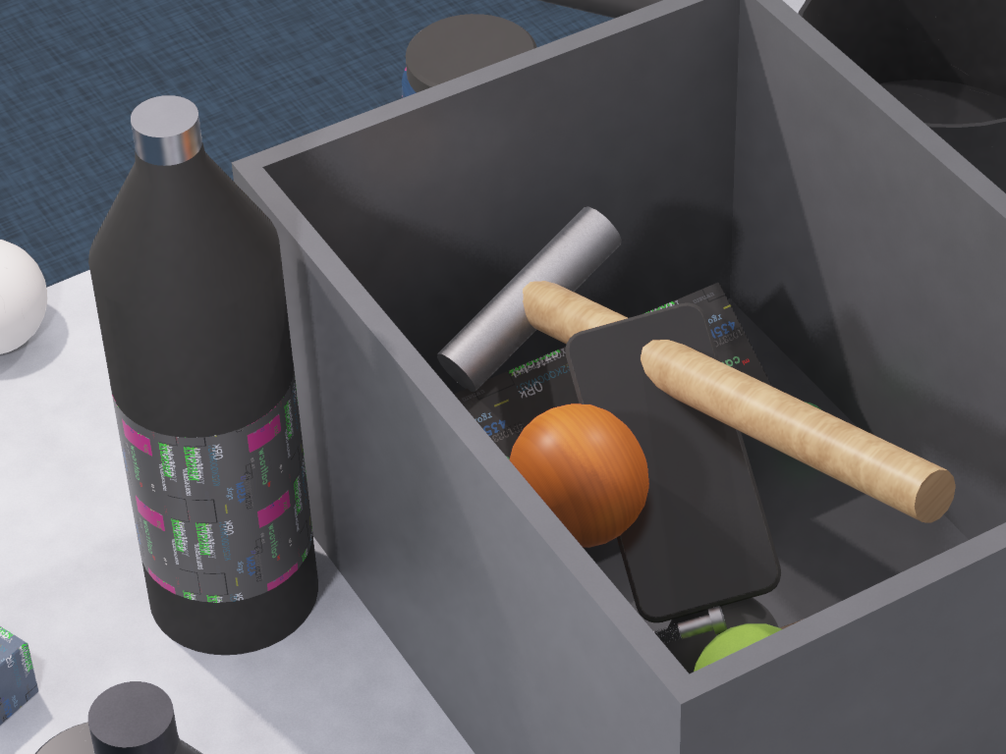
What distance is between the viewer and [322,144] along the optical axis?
4.395 ft

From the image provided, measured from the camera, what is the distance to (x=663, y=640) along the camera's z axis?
49.69 inches

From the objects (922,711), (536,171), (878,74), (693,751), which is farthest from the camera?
(878,74)

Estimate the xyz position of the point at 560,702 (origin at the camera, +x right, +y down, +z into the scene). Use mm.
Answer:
(25, 142, 1201)

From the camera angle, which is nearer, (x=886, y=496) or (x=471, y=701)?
(x=886, y=496)

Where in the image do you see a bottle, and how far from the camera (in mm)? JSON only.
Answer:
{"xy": [204, 393], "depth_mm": 1267}

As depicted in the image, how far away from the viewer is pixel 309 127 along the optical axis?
2.757 m

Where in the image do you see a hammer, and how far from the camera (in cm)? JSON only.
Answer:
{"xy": [687, 375], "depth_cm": 129.0}

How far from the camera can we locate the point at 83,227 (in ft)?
8.706

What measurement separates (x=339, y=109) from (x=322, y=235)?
4.648 ft

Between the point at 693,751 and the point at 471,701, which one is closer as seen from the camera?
the point at 693,751

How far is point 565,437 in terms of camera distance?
4.086ft

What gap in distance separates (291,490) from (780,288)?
0.324 meters

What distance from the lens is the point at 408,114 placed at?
53.42 inches

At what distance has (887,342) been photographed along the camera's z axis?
4.684 feet

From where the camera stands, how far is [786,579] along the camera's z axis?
4.638 ft

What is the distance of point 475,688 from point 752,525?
15.2cm

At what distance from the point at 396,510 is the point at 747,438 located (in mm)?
261

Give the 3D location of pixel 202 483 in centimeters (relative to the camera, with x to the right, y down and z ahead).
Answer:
(-14.3, 5.1, 130.7)
